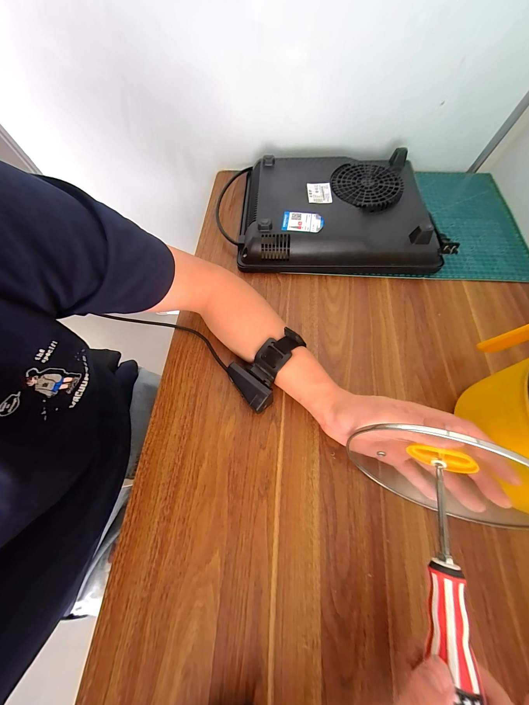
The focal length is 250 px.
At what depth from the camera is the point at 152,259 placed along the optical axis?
0.253 meters

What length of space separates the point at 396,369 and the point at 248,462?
244mm

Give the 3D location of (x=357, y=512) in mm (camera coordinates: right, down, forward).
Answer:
(108, 185, 291)

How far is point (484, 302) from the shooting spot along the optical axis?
1.368ft

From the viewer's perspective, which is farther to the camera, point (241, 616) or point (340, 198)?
point (340, 198)

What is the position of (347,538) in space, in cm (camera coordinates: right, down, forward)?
(9.3, 20.8, 28.1)

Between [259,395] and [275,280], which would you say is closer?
[259,395]

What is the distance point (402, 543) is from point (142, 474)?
0.313 m

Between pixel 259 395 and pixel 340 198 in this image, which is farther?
pixel 340 198

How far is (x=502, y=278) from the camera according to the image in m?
0.432

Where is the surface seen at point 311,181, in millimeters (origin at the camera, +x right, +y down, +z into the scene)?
(85, -312, 459)

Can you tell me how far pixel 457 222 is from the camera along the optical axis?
49.2 cm

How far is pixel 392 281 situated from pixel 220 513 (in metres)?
0.434

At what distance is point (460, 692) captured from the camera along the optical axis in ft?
0.563

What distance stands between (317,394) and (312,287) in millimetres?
215

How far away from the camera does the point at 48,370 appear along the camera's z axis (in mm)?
213

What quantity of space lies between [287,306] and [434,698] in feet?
1.312

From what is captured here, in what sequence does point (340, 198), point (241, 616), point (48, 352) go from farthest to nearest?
point (340, 198), point (241, 616), point (48, 352)

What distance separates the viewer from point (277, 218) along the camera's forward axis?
1.409 ft

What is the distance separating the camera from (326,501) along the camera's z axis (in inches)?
11.63

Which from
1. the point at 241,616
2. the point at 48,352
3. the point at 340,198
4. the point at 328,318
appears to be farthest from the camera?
the point at 340,198

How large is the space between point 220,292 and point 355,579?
1.174 ft

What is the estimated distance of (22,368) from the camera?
0.618 ft
